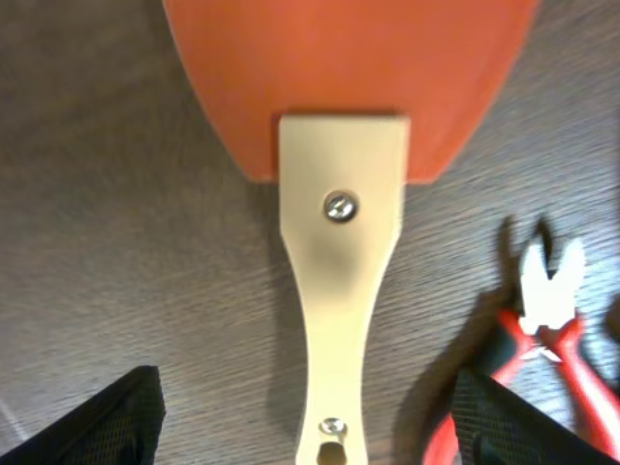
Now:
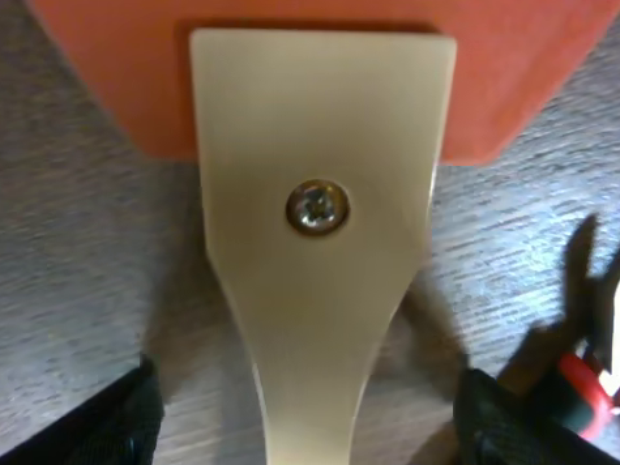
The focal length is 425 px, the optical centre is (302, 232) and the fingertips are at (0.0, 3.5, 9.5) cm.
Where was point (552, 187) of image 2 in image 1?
[482, 199]
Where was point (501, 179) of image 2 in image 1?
[450, 194]
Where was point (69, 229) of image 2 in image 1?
[193, 224]
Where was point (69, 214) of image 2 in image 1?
[195, 215]
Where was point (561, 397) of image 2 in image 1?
[499, 338]
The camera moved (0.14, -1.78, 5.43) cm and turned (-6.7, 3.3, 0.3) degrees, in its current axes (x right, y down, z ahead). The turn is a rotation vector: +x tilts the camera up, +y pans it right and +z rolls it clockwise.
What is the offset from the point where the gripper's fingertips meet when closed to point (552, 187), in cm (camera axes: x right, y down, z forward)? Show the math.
Same point in image 1: (482, 199)
Lens distortion: small
Without the rotation = (482, 199) rotated by (6.7, -3.3, -0.3) degrees = (456, 149)
Shift in x = 456 - 552 = -96 px
Pixels from centre = 456 - 302 = 154 px
Depth = (focal length * move right - pixels from centre * move ahead) / shift = (425 * 0.14 - 154 * 5.43) / (-96) = (59.5 - 836.22) / (-96) = -776.72 / (-96) = 8.1 cm
Right of the camera = (x - centre x) * depth / focal length = (552 - 302) * 8.1 / 425 = 4.8 cm
Down from the camera = (y - centre y) * depth / focal length = (187 - 232) * 8.1 / 425 = -0.9 cm
From the fingertips = (right, down, depth) - fingertips = (4.8, -0.9, 8.1) - (0.0, 3.5, 9.5) = (4.8, -4.4, -1.4) cm
Between the fingers? no
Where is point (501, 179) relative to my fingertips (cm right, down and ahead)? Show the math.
Same point in image 1: (450, 194)
Lens distortion: small
Without the rotation = (450, 194) rotated by (6.7, -3.3, -0.3) degrees = (425, 144)
Shift in x = 425 - 501 = -76 px
Pixels from centre = 425 - 302 = 123 px
Depth = (focal length * move right - pixels from centre * move ahead) / shift = (425 * 0.14 - 123 * 5.43) / (-76) = (59.5 - 667.89) / (-76) = -608.39 / (-76) = 8.0 cm
Right of the camera = (x - centre x) * depth / focal length = (501 - 302) * 8.0 / 425 = 3.7 cm
Down from the camera = (y - centre y) * depth / focal length = (179 - 232) * 8.0 / 425 = -1.0 cm
From the fingertips = (right, down, depth) - fingertips = (3.7, -1.0, 8.0) - (0.0, 3.5, 9.5) = (3.7, -4.5, -1.5) cm
Between the fingers? no
